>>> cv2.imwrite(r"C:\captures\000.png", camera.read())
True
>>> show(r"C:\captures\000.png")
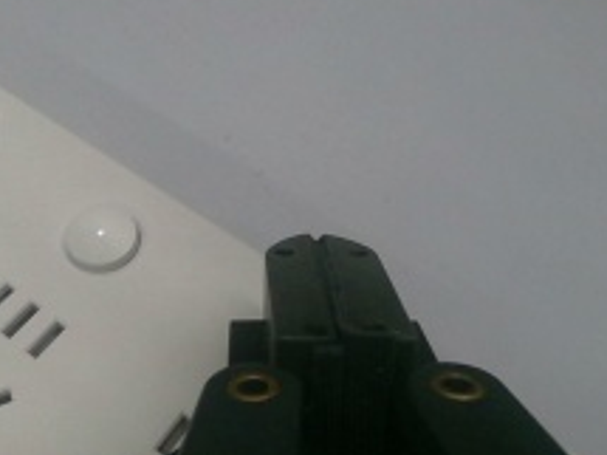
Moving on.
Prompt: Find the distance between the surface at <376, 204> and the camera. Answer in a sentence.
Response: It's roughly 17.7 centimetres from the lens.

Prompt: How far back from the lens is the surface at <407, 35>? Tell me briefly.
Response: Estimated at 22.2 centimetres.

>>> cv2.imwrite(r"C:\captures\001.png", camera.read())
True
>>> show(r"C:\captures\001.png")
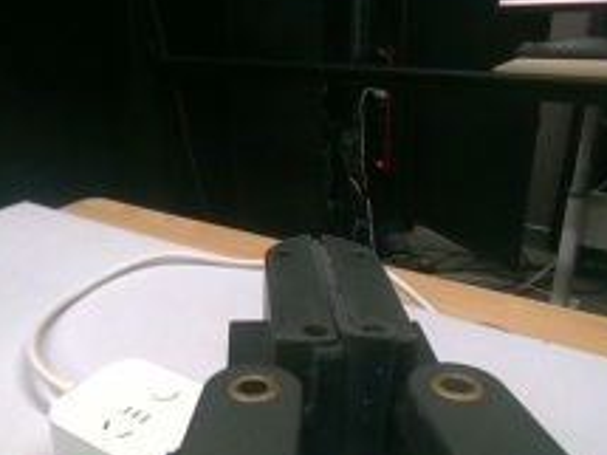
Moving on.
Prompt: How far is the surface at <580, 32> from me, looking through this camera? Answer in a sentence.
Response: I'd say 163.5 centimetres.

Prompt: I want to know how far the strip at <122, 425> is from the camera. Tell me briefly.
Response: 29.9 centimetres from the camera.

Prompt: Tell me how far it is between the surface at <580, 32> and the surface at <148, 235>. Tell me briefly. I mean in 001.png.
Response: About 141.2 centimetres, straight-line.

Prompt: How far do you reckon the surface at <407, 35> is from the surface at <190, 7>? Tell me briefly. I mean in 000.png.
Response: ~7.7 centimetres

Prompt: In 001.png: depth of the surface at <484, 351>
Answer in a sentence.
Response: The depth is 42.8 centimetres.

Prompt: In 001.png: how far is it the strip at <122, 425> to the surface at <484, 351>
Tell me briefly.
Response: About 25.0 centimetres, straight-line.

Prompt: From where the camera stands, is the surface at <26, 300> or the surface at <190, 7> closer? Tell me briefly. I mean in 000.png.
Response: Going with the surface at <26, 300>.

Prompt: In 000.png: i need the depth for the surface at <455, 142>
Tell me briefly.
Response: About 19.7 centimetres.

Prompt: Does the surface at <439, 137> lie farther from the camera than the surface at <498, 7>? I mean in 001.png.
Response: Yes

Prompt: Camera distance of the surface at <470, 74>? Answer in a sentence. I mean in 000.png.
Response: It's about 21.6 centimetres away.

